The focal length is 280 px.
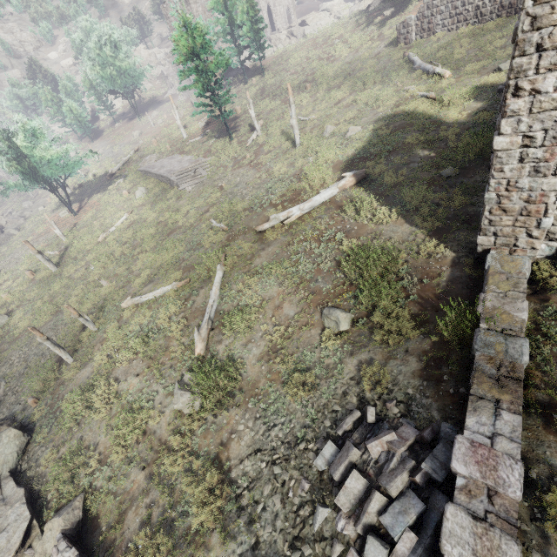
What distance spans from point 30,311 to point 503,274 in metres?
26.0

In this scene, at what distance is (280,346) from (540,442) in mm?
6158

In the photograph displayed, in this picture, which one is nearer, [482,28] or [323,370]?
[323,370]

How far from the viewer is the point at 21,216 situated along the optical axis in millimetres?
40031

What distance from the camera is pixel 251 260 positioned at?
12305 mm

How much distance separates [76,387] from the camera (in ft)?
35.5

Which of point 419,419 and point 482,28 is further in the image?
point 482,28

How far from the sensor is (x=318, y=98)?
23656 mm

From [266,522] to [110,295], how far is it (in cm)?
1410

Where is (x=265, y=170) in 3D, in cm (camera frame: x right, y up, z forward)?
(-88, 753, 1936)

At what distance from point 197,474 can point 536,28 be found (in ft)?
38.1

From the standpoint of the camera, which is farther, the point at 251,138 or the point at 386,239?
the point at 251,138

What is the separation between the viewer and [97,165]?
4384 centimetres

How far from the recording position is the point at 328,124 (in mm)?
19469

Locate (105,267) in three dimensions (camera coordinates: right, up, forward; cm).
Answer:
(-1206, 76, 1944)

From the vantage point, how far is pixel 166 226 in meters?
20.1

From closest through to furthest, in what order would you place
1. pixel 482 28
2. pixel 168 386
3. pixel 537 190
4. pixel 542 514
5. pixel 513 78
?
pixel 542 514 → pixel 513 78 → pixel 537 190 → pixel 168 386 → pixel 482 28

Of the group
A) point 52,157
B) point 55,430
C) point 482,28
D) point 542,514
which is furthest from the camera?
point 52,157

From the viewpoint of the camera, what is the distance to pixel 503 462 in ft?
14.4

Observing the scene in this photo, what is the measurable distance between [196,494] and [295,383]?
11.6 feet

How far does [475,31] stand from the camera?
18.4m

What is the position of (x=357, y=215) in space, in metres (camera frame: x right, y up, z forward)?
(3.16, 2.53, 11.16)

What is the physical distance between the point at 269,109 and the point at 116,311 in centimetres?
2370
